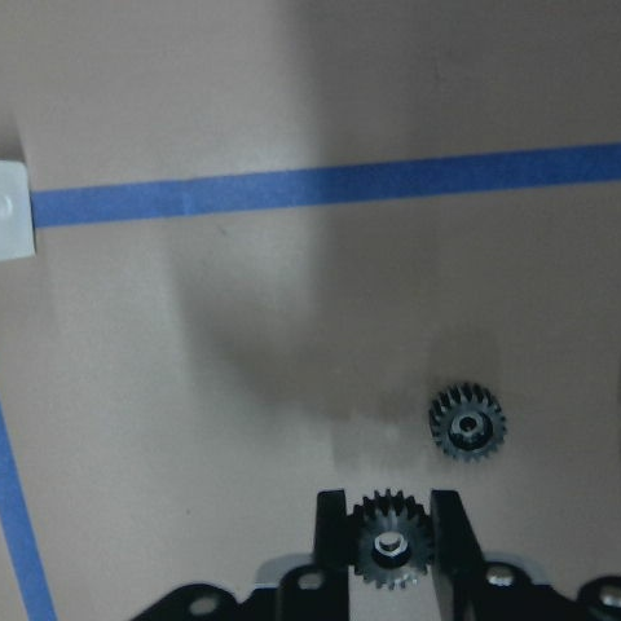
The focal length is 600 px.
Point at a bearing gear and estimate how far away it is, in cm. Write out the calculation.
Pixel: (468, 427)
Endpoints: (455, 385), (479, 458)
Size in pixels = √((479 - 455)² + (458 - 385)²) = 77 px
Physical size ≈ 2.2 cm
Distance from the camera = focal length · physical size / size in pixels = 600 · 2.2 / 77 = 17.1 cm
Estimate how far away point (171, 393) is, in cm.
18.2
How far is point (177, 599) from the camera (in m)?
0.105
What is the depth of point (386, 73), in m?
0.157
